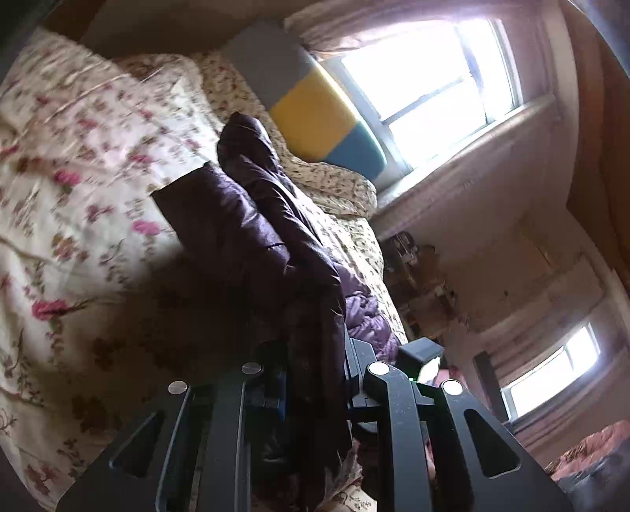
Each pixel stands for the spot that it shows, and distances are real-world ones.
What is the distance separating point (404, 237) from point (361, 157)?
1102mm

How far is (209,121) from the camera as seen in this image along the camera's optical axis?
550 mm

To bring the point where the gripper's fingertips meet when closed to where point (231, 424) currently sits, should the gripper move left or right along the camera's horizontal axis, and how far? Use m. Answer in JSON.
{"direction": "left", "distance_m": 0.022}

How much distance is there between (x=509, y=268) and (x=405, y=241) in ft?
5.19

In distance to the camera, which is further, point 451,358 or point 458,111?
point 451,358

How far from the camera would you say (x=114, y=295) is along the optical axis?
13.6cm

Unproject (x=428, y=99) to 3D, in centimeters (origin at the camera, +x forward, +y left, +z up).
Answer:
(126.9, -79.4, 114.4)

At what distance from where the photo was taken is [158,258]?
0.19 meters

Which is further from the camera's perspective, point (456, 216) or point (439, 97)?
point (456, 216)

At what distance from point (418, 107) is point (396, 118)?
20.2 centimetres

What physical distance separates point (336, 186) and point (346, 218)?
0.613ft

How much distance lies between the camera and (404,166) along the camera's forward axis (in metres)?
1.64

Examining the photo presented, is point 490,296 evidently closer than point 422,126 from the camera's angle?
No

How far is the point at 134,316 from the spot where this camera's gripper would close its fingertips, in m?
0.14

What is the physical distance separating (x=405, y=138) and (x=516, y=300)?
2301 millimetres

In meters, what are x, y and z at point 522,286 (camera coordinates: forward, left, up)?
(2.122, -2.502, -0.275)

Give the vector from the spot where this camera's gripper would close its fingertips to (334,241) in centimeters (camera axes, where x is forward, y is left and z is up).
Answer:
(53.3, -5.2, 9.4)

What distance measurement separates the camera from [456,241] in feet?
7.64

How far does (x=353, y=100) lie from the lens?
122.1 cm

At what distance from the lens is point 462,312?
2.56 metres

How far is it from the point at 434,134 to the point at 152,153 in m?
1.85

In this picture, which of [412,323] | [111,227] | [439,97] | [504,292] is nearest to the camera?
[111,227]

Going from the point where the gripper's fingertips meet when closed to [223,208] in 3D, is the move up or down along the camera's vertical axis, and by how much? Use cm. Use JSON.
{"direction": "up", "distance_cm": 5.8}

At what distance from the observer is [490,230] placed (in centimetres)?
220.2

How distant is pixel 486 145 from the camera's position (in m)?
1.30

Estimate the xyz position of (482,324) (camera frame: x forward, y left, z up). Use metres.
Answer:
(2.340, -2.004, -0.730)

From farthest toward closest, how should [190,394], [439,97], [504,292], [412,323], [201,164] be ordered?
[504,292]
[412,323]
[439,97]
[201,164]
[190,394]
